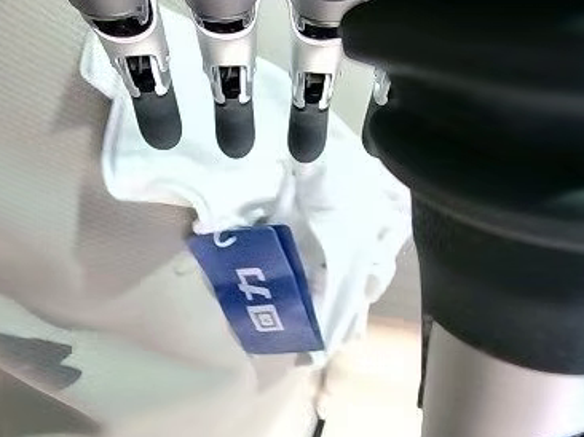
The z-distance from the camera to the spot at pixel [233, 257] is 9.9 inches.
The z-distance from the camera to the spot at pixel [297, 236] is 9.9 inches.
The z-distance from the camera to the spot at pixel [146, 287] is 9.9 inches.
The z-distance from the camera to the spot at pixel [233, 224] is 9.3 inches.
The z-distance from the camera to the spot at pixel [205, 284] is 10.3 inches.
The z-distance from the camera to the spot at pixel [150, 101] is 5.6 inches.
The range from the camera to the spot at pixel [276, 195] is 9.3 inches.
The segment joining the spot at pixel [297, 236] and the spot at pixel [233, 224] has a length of 1.4 inches.
